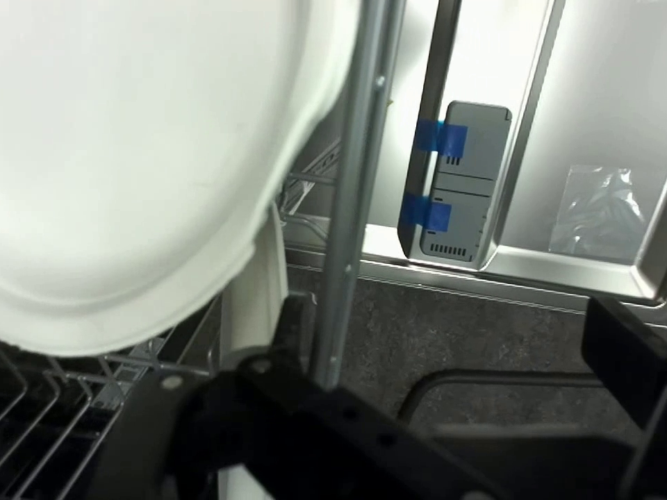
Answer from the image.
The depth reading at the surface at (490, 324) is 94.7 cm.
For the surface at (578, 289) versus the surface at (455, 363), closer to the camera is the surface at (578, 289).
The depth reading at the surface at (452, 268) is 67.5 cm.
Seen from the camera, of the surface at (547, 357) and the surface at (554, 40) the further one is the surface at (547, 357).
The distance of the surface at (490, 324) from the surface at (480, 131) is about 46.3 cm.
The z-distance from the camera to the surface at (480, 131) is 59.9 cm.
